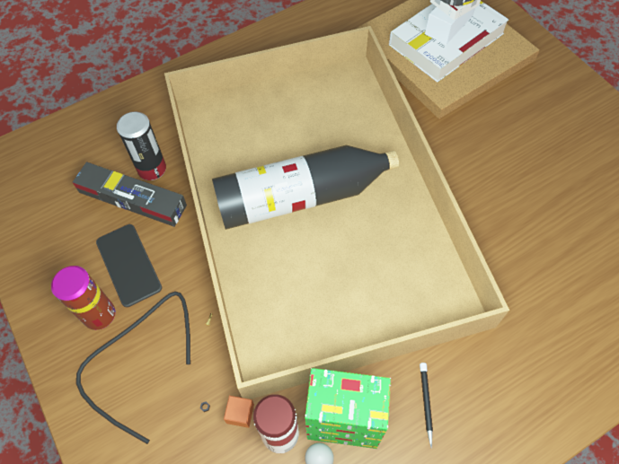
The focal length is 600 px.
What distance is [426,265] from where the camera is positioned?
38.51 inches

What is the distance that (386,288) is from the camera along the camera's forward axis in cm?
95.9

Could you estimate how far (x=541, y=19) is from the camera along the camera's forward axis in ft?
7.493

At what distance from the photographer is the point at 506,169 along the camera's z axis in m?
1.068

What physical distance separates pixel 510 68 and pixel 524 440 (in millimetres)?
679

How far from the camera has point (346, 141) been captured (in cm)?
109.8

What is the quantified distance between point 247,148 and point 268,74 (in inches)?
6.75

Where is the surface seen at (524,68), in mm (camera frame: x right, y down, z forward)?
(422, -321, 1180)

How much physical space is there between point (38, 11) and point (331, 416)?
226.3cm

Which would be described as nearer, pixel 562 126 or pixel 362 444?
pixel 362 444

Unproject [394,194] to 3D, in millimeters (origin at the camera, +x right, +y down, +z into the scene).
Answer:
(148, -66, 1043)

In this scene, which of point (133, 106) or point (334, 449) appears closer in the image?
point (334, 449)

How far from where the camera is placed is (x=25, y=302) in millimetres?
958

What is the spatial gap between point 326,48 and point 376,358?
0.604m

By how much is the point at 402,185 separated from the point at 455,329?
0.291 meters

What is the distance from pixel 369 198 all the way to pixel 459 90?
0.283m

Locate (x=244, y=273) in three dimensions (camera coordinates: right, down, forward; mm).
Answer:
(-106, 68, 975)

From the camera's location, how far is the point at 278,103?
1143 millimetres

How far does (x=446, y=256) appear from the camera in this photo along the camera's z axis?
98.5cm

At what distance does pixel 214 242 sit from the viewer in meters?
1.002

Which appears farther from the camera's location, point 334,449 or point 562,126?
point 562,126
